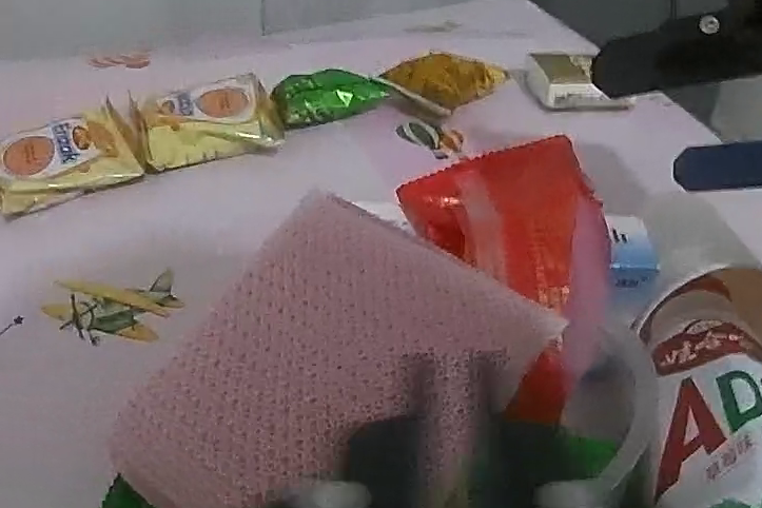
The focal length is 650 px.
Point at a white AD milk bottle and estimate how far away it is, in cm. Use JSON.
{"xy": [736, 418], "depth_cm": 17.7}
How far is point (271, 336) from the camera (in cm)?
15.8
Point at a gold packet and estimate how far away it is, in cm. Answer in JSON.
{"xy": [445, 78], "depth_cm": 42.2}
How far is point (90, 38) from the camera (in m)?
0.78
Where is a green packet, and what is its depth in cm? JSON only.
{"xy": [331, 98], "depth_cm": 40.9}
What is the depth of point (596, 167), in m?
0.41
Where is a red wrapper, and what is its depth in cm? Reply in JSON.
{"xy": [513, 207], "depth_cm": 22.0}
